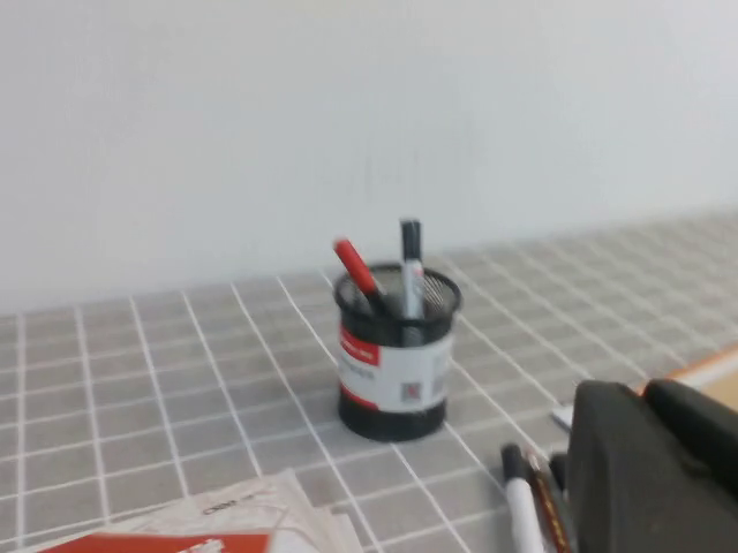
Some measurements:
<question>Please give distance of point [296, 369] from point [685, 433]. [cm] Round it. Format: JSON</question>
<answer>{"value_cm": 50}</answer>
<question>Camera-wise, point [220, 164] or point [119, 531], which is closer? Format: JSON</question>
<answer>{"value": "point [119, 531]"}</answer>
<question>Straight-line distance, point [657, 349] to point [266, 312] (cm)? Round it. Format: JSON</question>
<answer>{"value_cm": 36}</answer>
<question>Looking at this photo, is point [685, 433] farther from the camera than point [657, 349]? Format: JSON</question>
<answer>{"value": false}</answer>
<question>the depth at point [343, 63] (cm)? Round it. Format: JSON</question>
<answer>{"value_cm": 68}</answer>
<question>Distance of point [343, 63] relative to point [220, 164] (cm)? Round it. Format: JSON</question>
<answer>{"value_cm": 15}</answer>
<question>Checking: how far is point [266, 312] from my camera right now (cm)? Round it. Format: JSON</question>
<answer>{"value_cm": 67}</answer>
